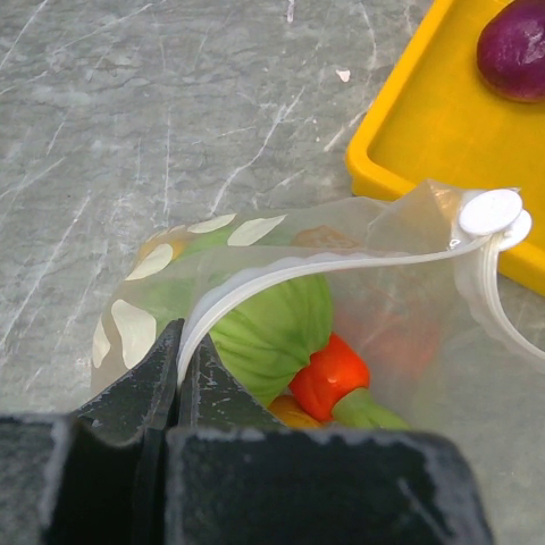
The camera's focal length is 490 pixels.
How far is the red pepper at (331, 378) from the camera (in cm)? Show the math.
Real size ≈ 4.1 cm
Edges: (302, 408), (356, 354)
Apparent size = sqrt((356 - 302)^2 + (408 - 354)^2) = 76 px
Distance = focal length * real size / apparent size = 490 * 4.1 / 76 = 26.4 cm
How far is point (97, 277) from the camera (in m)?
0.361
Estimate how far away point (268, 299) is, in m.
0.198
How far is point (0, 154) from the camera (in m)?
0.387
